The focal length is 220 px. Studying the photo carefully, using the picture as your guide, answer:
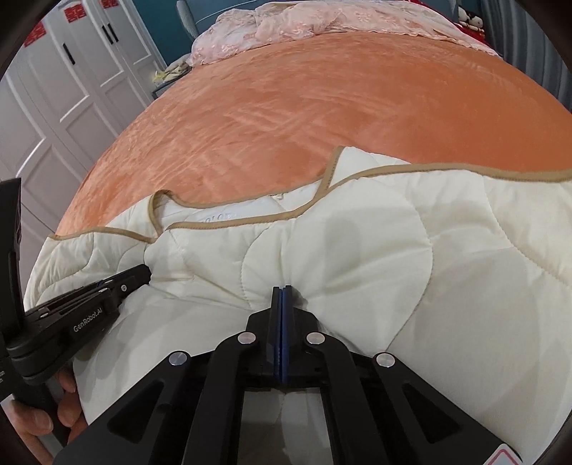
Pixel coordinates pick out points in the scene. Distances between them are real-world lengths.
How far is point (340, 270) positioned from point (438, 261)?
0.153 feet

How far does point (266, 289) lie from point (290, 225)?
0.122 ft

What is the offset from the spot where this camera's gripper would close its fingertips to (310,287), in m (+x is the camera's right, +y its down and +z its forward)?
(0.010, -0.014, -0.026)

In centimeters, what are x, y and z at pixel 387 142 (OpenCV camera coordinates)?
(8.9, -8.6, 16.8)

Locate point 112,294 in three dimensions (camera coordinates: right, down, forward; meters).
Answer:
(-0.127, 0.039, 0.120)

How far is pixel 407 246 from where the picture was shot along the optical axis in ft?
0.281

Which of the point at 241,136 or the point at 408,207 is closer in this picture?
the point at 408,207

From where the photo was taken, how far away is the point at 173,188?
22.2 cm

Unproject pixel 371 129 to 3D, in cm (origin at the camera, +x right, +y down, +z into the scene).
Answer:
(8.2, -10.7, 18.4)

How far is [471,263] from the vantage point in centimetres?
7.3

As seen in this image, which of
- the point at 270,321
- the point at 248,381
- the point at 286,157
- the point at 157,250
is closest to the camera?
the point at 248,381

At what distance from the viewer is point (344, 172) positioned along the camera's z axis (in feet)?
0.400

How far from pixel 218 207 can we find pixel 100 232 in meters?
0.133

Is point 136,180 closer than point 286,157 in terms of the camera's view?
No

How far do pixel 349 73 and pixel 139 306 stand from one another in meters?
0.428

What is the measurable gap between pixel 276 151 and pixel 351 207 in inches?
5.10

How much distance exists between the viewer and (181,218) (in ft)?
0.551

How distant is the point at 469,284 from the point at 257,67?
0.645 metres

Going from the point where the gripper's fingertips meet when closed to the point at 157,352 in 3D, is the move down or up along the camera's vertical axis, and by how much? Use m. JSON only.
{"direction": "down", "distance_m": 0.027}

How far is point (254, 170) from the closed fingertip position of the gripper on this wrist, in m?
0.123

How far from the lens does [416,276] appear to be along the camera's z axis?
3.17 inches

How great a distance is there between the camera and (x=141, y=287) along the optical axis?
0.147 m

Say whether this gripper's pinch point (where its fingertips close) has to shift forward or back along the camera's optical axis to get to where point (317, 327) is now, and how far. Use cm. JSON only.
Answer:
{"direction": "back", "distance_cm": 4.4}

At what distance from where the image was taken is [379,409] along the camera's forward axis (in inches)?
1.91

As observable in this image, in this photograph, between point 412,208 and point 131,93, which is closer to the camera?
point 412,208

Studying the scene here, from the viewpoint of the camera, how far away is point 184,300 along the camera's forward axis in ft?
0.430

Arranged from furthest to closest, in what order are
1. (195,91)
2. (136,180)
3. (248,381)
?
(195,91) → (136,180) → (248,381)
